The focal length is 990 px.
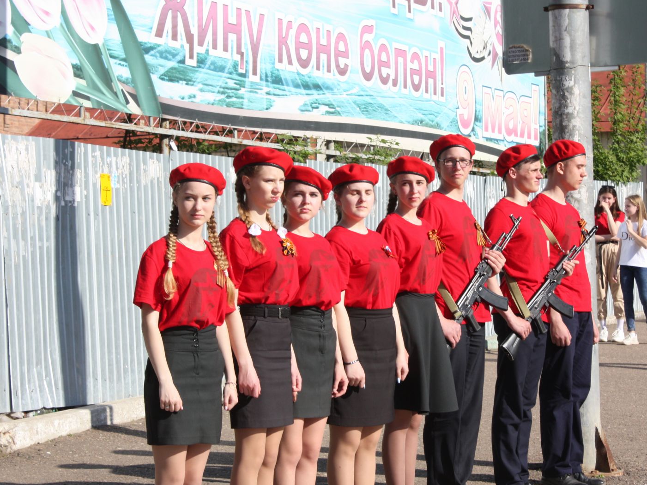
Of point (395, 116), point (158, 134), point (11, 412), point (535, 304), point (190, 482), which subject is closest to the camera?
point (190, 482)

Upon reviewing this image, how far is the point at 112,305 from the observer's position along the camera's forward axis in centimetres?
812

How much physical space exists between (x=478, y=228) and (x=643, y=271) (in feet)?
25.9

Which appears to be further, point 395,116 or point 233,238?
point 395,116

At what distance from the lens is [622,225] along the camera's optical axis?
42.6ft

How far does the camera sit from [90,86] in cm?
919

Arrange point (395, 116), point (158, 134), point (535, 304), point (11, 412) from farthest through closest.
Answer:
point (395, 116)
point (158, 134)
point (11, 412)
point (535, 304)

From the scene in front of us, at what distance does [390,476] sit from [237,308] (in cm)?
135

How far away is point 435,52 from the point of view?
15.1 meters

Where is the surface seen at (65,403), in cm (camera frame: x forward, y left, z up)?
(761, 195, -121)

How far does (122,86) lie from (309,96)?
3.21 m

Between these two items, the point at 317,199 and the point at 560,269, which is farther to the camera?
the point at 560,269

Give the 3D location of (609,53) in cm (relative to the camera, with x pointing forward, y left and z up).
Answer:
(652, -190, 126)

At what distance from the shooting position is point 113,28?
954cm

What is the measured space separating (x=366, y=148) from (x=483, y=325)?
8301mm

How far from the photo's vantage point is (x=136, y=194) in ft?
27.5

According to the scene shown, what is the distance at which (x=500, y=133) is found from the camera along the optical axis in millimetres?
16951

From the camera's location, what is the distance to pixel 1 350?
7144 millimetres

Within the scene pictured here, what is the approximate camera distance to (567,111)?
20.8ft

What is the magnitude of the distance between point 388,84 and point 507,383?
8739 millimetres

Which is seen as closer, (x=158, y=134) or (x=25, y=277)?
(x=25, y=277)

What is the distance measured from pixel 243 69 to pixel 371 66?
2747mm

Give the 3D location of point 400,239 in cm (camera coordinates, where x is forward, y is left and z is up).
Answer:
(506, -39, 1)
